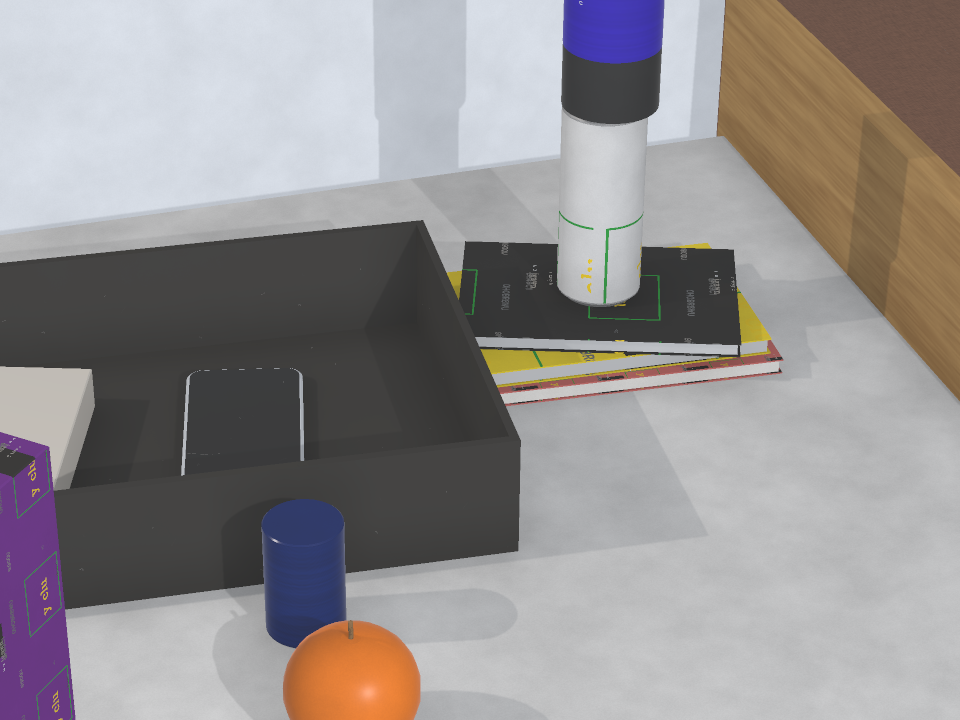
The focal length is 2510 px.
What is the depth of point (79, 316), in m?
1.570
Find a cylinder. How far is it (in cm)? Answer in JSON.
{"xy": [303, 569], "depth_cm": 131.5}
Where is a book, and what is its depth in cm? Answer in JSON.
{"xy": [648, 323], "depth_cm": 157.5}
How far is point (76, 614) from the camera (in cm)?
136.7
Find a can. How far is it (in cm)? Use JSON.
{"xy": [600, 210], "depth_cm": 155.1}
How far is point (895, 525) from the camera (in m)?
1.445
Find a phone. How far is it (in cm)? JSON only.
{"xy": [242, 419], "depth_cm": 151.4}
